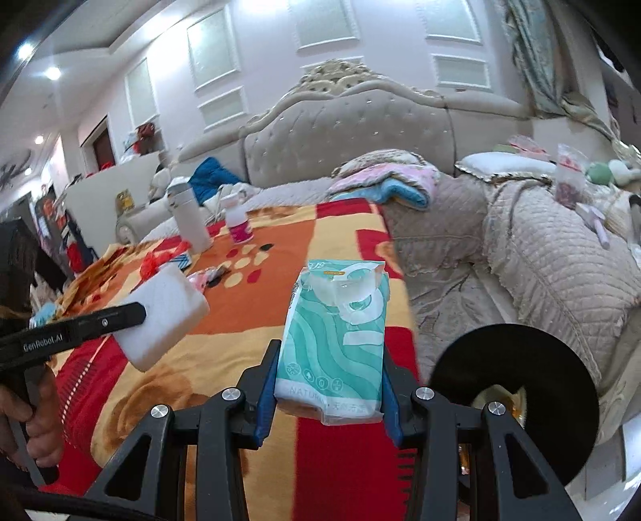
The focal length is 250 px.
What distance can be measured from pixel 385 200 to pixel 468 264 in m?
0.548

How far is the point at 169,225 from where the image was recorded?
1434mm

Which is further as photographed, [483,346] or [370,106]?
[370,106]

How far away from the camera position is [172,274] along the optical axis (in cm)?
19.5

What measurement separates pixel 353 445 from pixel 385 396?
93 mm

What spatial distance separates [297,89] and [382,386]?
1979mm

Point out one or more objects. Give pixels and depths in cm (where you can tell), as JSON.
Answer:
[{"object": "black round bin", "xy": [517, 397]}, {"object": "teal tissue pack", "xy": [337, 337], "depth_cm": 10.4}]

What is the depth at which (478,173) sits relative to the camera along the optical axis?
3.618 feet

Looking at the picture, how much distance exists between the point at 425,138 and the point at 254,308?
1.608 metres

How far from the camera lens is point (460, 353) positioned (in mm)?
221

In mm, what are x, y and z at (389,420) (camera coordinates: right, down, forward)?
(24, 48, 76)

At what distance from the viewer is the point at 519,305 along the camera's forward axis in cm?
73.0

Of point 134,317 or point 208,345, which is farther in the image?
point 208,345

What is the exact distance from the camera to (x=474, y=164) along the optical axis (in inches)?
45.82

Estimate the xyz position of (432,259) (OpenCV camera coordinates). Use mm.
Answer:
(539, -122, 1115)

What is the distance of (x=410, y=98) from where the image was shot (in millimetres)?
1244

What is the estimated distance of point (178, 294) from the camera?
0.610ft

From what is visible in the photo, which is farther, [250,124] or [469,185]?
[250,124]
